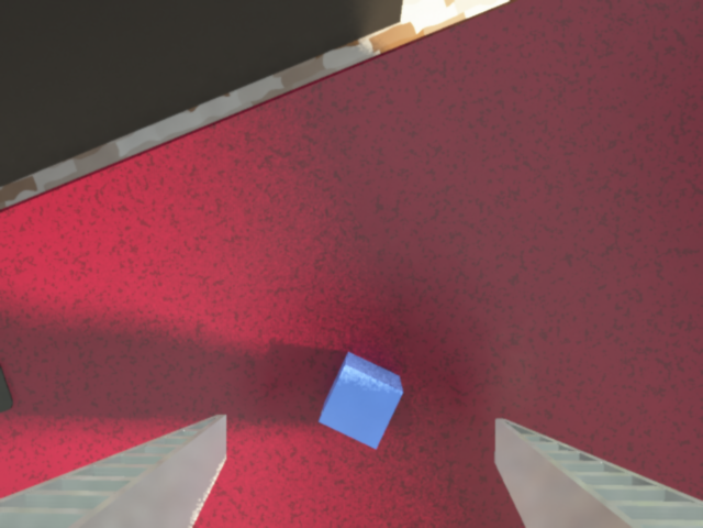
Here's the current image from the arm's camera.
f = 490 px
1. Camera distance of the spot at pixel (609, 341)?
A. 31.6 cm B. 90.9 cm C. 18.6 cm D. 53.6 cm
C
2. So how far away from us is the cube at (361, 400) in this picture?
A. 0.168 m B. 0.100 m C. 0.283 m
A
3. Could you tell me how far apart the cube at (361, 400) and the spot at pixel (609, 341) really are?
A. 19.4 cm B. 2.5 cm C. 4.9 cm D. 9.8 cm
D
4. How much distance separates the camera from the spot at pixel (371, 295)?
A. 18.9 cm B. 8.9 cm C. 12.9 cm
A
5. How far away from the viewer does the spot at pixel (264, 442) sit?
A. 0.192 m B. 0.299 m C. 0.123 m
A
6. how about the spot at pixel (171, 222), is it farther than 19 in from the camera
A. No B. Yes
A
